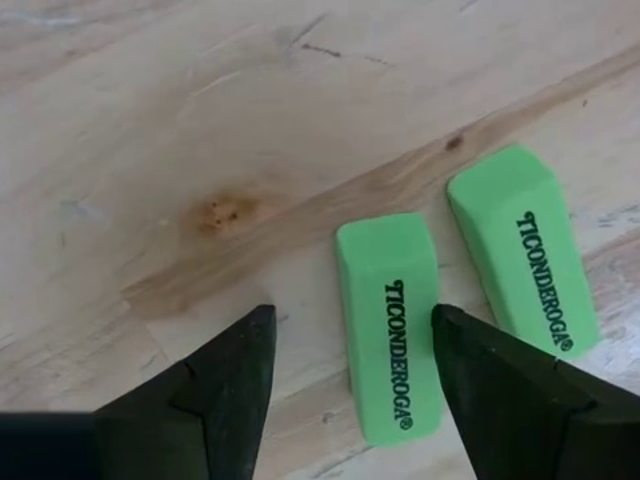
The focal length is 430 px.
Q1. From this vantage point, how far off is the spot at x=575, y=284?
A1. ~9.6 centimeters.

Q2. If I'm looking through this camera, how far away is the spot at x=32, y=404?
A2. ~10.4 centimeters.

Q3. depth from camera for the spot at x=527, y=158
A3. ~9.1 centimeters.

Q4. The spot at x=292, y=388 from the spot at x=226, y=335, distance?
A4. ~3.2 centimeters.

